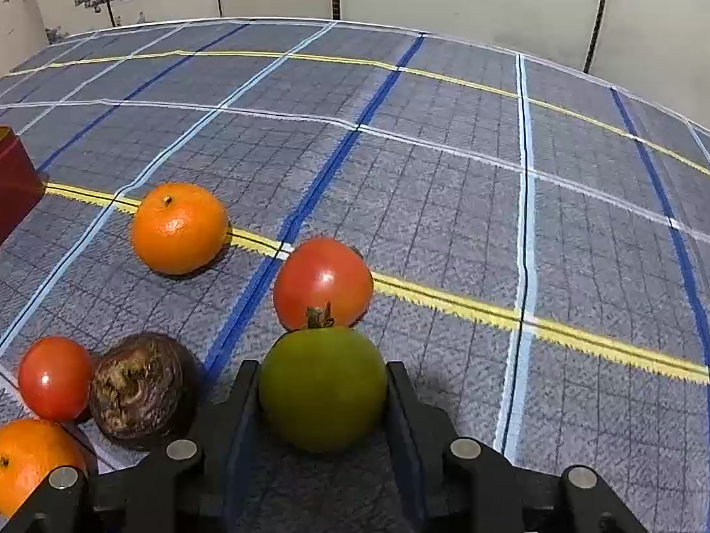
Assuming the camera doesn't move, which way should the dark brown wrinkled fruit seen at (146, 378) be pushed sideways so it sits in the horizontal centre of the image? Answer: right
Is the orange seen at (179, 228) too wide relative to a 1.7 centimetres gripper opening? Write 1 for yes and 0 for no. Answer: 1
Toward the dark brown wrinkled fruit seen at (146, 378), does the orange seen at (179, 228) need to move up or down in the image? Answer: down
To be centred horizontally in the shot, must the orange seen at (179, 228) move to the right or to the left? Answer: right
